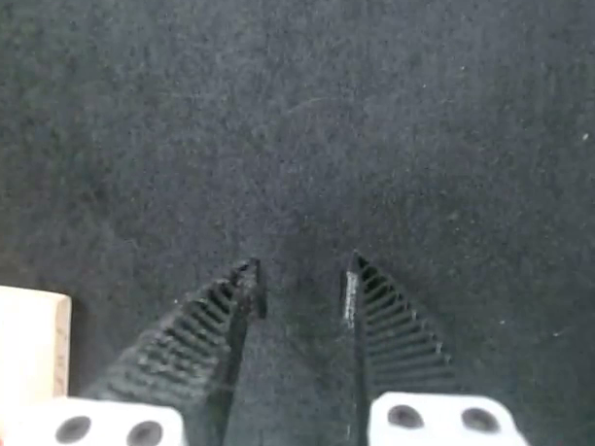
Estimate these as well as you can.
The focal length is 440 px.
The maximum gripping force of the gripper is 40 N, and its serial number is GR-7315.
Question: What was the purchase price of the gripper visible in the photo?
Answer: The photo cannot show that.

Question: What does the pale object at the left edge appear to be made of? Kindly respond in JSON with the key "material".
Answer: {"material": "wood"}

Question: How far is the point located at (22,337) located from the spot at (205,5)?
Answer: Roughly 0.119 metres in a straight line.

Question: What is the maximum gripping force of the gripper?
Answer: The maximum gripping force of the gripper is 40 N.

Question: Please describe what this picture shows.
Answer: The picture shows two dark, ridged gripper fingers with white mounts above a dark, speckled surface, with part of a pale, light-brown object at the left edge.

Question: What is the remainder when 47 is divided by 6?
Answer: The remainder is 5.

